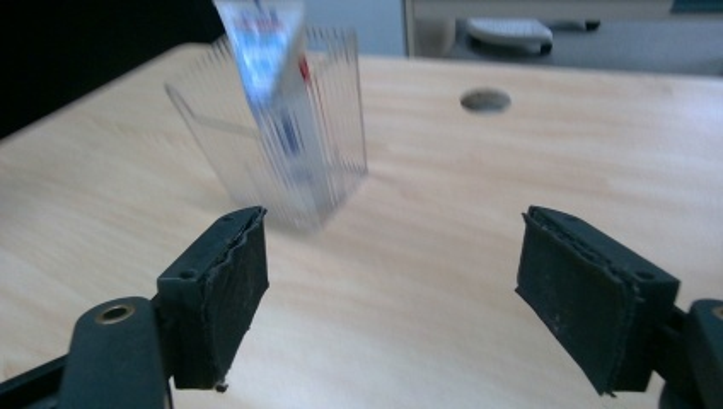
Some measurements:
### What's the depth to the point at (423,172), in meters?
roughly 0.309 meters

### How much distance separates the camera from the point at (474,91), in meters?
roughly 0.396 meters

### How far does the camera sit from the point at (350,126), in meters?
roughly 0.277 meters

